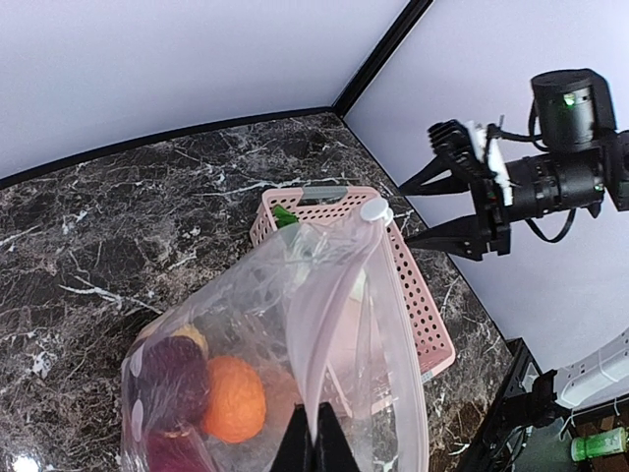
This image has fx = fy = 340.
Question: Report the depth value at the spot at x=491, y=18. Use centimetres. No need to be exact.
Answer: 50

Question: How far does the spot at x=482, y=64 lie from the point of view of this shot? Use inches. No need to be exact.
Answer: 22

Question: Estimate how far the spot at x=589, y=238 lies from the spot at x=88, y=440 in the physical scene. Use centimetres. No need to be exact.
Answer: 85

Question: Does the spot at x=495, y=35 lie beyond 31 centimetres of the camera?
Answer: yes

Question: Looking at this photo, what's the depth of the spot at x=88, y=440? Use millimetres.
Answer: 252

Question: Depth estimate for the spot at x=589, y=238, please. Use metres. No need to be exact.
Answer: 0.51

